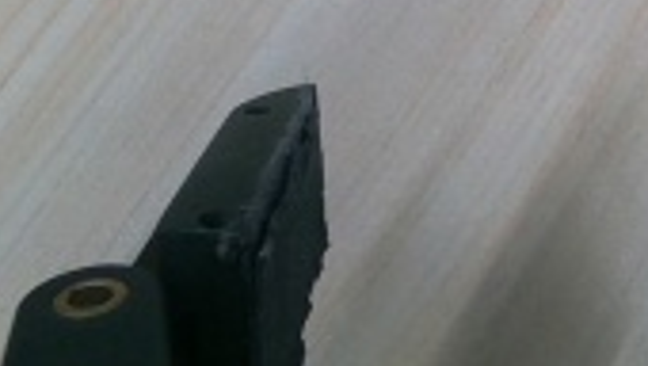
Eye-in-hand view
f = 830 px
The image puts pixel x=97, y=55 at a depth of 6 in.
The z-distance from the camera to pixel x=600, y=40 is 5 in.
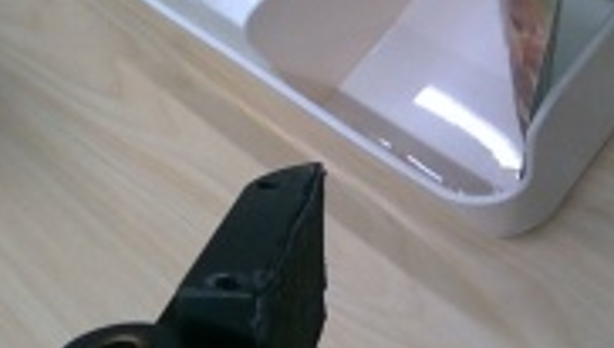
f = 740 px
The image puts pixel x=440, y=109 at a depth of 11 in.
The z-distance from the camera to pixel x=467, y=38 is 12 in.
